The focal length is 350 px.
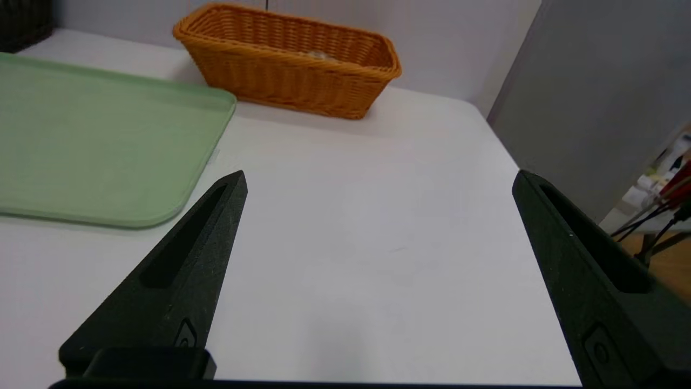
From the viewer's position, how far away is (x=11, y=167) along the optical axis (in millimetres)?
300

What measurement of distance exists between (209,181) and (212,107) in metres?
0.150

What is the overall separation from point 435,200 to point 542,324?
0.522ft

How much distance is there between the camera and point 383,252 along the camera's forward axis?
0.313 m

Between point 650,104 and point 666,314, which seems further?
point 650,104

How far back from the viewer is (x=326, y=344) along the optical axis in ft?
0.777

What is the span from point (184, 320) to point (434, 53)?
2.076 ft

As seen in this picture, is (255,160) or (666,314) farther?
(255,160)

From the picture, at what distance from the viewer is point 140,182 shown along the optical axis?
1.043ft

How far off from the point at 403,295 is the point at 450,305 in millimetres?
39

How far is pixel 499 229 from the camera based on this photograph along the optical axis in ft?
1.216

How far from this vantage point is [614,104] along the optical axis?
0.766 metres

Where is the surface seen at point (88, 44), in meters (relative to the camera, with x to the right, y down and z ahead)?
(-0.404, -0.237, 0.539)

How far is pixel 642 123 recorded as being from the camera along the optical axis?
0.798 meters

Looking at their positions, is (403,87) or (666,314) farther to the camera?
(403,87)

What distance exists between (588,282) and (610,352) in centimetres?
1.4

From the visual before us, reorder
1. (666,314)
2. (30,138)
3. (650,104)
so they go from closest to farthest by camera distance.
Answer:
(666,314), (30,138), (650,104)

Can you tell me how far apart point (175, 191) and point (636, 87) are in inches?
36.10

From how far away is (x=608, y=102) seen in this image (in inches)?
30.05

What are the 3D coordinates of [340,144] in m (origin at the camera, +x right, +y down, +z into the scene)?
(-0.009, -0.066, 0.443)

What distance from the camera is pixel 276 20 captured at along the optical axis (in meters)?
0.553

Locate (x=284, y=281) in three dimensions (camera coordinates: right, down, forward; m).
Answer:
(-0.049, 0.065, 0.269)

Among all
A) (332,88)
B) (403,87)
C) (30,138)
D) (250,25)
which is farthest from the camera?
(403,87)
